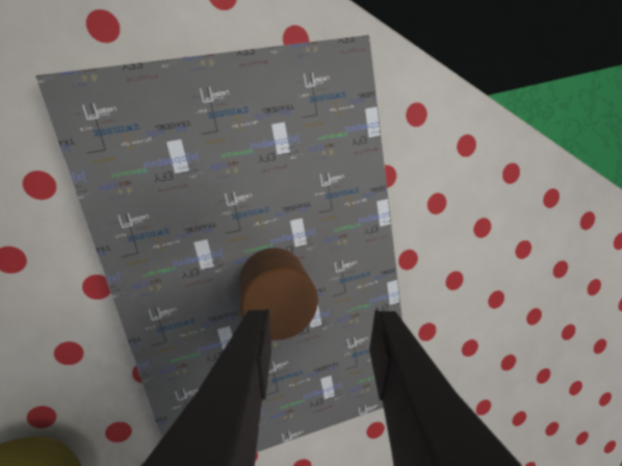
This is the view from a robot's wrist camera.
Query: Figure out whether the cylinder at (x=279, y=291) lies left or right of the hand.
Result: left
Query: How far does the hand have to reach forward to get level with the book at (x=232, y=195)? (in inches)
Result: 3.6in
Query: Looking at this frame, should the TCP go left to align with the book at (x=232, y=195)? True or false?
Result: true
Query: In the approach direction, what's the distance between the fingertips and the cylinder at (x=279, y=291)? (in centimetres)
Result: 4.9cm
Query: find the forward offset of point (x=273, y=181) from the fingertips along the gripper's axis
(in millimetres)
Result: 98mm
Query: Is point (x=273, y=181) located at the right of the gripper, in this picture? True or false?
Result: false
